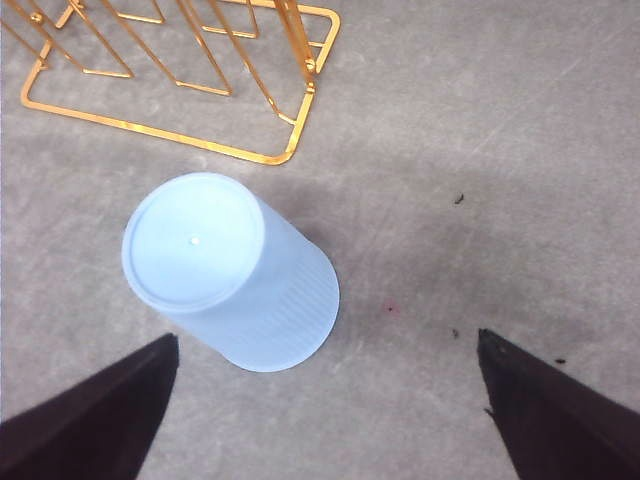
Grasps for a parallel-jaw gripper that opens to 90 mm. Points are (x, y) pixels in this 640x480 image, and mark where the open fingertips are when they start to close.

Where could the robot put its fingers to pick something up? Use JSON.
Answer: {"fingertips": [[177, 354], [294, 202]]}

